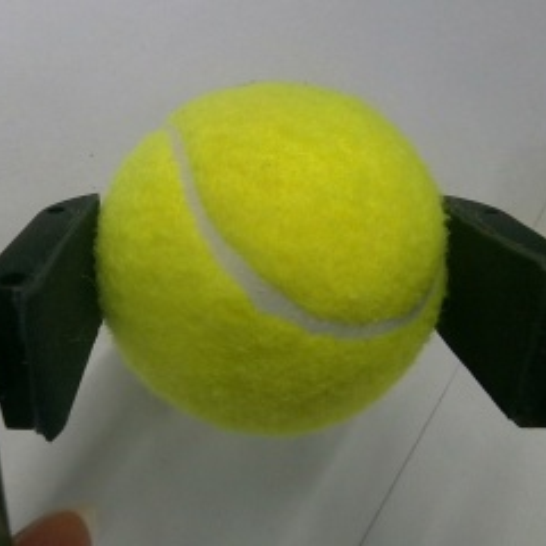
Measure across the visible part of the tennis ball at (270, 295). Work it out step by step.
Physical size ~ 5.3 cm
Opposite edges: (270, 83), (270, 433)
Size in the image = 433 - 83 = 350 px
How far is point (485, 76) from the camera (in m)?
0.211
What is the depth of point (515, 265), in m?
0.081
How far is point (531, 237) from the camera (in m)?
0.085
